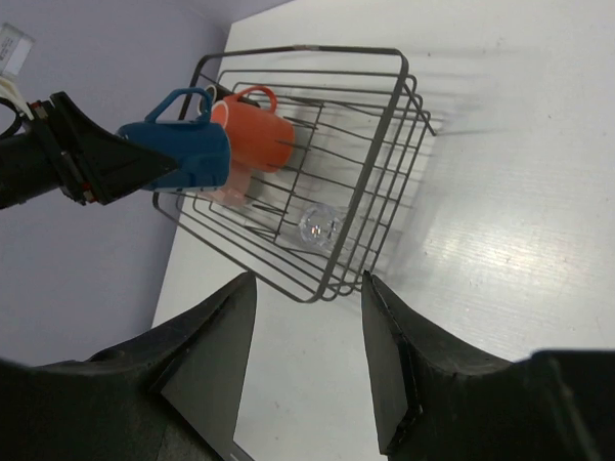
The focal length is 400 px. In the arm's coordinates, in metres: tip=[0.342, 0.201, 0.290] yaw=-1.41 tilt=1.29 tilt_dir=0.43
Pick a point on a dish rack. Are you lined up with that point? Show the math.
Dish rack: at (359, 120)
Spot straight below the gripper: (536, 326)
Offset right in the image ≈ -0.172 m
Offset up in the image ≈ 0.272 m
Image right, in the arm's axes = (cos(yaw), sin(yaw)) = (cos(-1.41), sin(-1.41)) = (0.160, -0.987)
Image up, in the arm's axes = (-sin(yaw), cos(yaw)) = (0.987, 0.160)
Move = offset right × image right + offset up × image up = -0.172 × (0.160, -0.987) + 0.272 × (0.987, 0.160) = (0.241, 0.213) m
Target = tip + move = (0.342, 0.201) + (0.241, 0.213) = (0.583, 0.414) m
Length of the move = √(0.241² + 0.213²) = 0.322 m
Lined up (within 0.02 m)? 0.322 ≥ 0.02, so no
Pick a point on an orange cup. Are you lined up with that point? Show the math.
Orange cup: at (262, 137)
Spot straight below the gripper: (536, 326)
Offset right in the image ≈ -0.275 m
Offset up in the image ≈ 0.254 m
Image right, in the arm's axes = (cos(yaw), sin(yaw)) = (cos(-1.41), sin(-1.41)) = (0.160, -0.987)
Image up, in the arm's axes = (-sin(yaw), cos(yaw)) = (0.987, 0.160)
Move = offset right × image right + offset up × image up = -0.275 × (0.160, -0.987) + 0.254 × (0.987, 0.160) = (0.207, 0.312) m
Target = tip + move = (0.342, 0.201) + (0.207, 0.312) = (0.549, 0.513) m
Length of the move = √(0.207² + 0.312²) = 0.374 m
Lined up (within 0.02 m)? 0.374 ≥ 0.02, so no
